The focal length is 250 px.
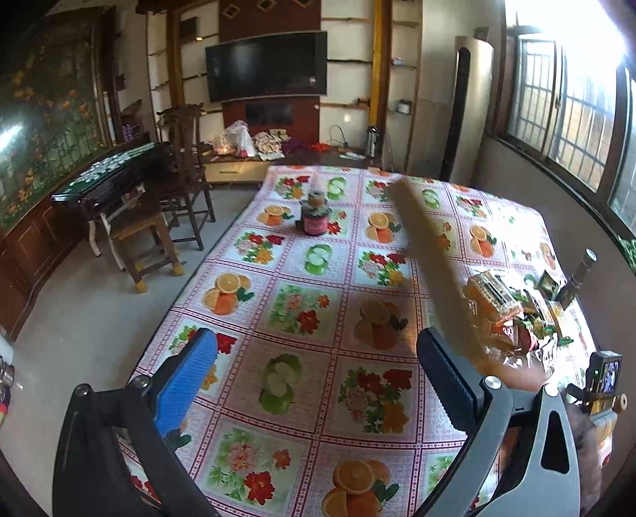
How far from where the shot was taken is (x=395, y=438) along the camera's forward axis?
0.710 feet

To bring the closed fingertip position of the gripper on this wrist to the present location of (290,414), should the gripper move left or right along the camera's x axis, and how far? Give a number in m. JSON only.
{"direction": "left", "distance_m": 0.029}

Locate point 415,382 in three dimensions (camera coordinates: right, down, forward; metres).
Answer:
(0.129, 0.154, 0.269)

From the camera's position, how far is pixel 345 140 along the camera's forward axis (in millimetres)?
2206

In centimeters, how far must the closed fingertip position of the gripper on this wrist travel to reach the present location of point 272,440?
19.2

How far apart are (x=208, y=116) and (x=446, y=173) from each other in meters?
2.484

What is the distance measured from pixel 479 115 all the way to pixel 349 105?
1.206 metres

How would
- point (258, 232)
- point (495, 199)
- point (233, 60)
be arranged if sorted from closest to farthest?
point (258, 232)
point (495, 199)
point (233, 60)

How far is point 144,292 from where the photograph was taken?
1.283 meters

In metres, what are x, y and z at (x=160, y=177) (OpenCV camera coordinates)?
(-1.089, -0.594, 1.393)

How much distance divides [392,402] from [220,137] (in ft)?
8.257

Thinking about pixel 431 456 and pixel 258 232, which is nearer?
pixel 431 456

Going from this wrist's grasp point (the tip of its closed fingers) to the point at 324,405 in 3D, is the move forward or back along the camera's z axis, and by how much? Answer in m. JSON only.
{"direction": "forward", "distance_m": 0.123}

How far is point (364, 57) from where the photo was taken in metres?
1.594

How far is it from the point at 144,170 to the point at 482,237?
1.812 meters

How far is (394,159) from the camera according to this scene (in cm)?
214.8

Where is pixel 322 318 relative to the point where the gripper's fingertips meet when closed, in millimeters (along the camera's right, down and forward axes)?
(9, 46, 220)

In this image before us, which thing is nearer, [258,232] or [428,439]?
[428,439]

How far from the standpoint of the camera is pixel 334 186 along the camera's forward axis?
59.8 centimetres

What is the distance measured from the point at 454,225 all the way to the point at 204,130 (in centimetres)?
273.3

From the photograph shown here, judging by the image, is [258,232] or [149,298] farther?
[149,298]

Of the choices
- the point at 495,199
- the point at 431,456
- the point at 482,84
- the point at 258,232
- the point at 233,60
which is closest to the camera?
the point at 431,456

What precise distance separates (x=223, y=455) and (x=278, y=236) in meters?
0.399

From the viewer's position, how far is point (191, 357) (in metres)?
0.083

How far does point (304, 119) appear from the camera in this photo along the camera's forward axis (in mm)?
2117

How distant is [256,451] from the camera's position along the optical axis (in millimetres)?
205

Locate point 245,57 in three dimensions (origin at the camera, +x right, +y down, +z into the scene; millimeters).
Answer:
(-659, -1914, 1618)
